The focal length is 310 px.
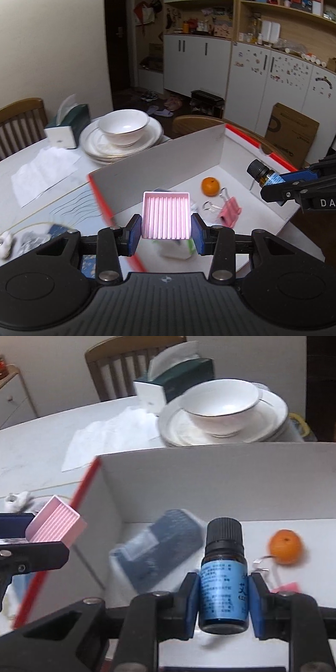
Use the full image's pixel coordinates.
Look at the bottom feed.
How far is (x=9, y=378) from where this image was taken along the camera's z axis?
48.36 inches

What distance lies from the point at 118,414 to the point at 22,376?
3.268 feet

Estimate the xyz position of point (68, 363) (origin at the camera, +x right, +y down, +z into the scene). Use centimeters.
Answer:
(-46.8, -62.1, 128.3)

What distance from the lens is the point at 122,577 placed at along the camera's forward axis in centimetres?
27.8

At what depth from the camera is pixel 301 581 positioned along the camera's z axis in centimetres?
29.3

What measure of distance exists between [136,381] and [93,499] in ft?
1.145

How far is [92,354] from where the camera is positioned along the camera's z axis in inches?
47.64

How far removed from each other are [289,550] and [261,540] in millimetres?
49

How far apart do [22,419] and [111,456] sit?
4.011 ft

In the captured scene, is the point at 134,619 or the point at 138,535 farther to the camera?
the point at 138,535

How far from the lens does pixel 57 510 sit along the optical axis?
22.4 cm

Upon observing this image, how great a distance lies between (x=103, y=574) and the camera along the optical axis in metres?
0.344

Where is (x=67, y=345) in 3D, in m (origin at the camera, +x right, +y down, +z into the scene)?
(-0.469, -0.685, 1.227)

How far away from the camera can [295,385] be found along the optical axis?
1.283m

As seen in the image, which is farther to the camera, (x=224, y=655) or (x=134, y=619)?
(x=224, y=655)

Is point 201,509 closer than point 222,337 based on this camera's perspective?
Yes

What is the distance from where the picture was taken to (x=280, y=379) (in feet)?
4.169
